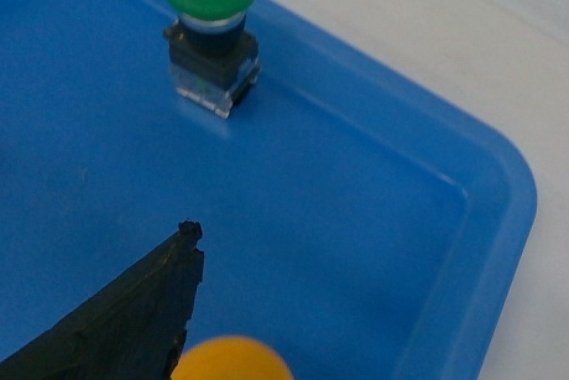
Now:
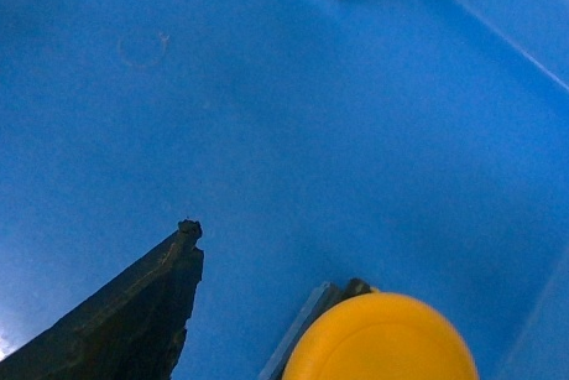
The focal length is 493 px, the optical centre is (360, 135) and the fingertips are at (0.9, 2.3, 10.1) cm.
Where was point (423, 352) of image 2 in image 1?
[253, 375]
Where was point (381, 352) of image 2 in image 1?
[221, 379]
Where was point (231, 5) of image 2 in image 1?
[138, 137]
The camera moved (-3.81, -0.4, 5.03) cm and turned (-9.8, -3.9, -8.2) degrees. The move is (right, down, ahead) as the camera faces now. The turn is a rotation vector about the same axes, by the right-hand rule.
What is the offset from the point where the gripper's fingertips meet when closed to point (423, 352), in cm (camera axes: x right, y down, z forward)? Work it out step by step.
In image 1: (253, 375)
Lens distortion: small
Corrected for the turn = (253, 375) rotated by (9.8, 3.9, 8.2) degrees = (268, 262)
Parallax in x = 268 − 423 = -155 px
Pixels from centre = 268 − 360 = -92 px
Depth = (focal length × move right − pixels from centre × move ahead) / parallax = (493 × (-3.81) − (-92) × 5.03) / (-155) = (-1878.33 − (-462.76)) / (-155) = -1415.57 / (-155) = 9.1 cm
Right of the camera = (x − centre x) × depth / focal length = (423 − 360) × 9.1 / 493 = 1.2 cm
Down from the camera = (y − centre y) × depth / focal length = (352 − 135) × 9.1 / 493 = 4.0 cm
Offset = (right, down, depth) − fingertips = (1.2, 4.0, 9.1) − (0.9, 2.3, 10.1) = (0.3, 1.7, -1.0) cm
Would closing now pinch that exact spot? maybe
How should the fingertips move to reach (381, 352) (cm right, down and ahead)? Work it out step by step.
In image 1: (221, 379)
Lens distortion: small
Corrected for the turn = (221, 379) rotated by (9.8, 3.9, 8.2) degrees = (239, 261)
Parallax in x = 239 − 381 = -142 px
Pixels from centre = 239 − 360 = -121 px
Depth = (focal length × move right − pixels from centre × move ahead) / parallax = (493 × (-3.81) − (-121) × 5.03) / (-142) = (-1878.33 − (-608.63)) / (-142) = -1269.7 / (-142) = 8.9 cm
Right of the camera = (x − centre x) × depth / focal length = (381 − 360) × 8.9 / 493 = 0.4 cm
Down from the camera = (y − centre y) × depth / focal length = (352 − 135) × 8.9 / 493 = 3.9 cm
Offset = (right, down, depth) − fingertips = (0.4, 3.9, 8.9) − (0.9, 2.3, 10.1) = (-0.5, 1.6, -1.2) cm
Would closing now pinch that exact spot? yes
